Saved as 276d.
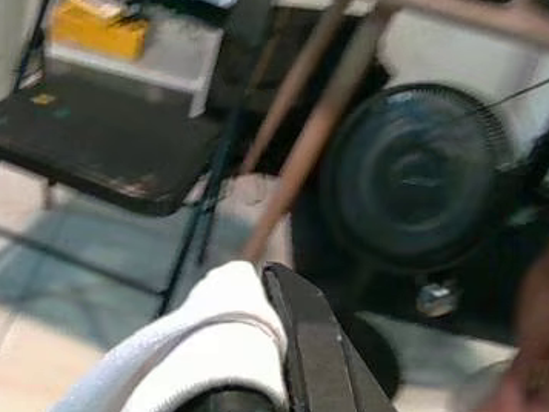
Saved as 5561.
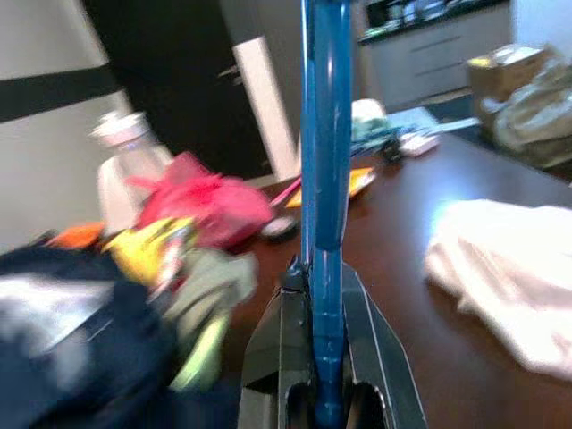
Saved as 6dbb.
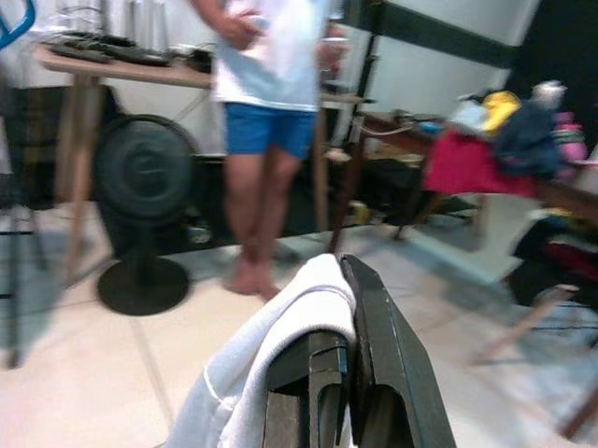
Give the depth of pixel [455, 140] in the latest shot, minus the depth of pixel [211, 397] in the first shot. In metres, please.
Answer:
1.023
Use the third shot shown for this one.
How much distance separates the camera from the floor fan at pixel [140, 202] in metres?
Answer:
1.106
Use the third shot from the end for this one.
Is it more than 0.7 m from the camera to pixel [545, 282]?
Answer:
Yes
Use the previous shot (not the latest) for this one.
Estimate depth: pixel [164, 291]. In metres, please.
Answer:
0.323
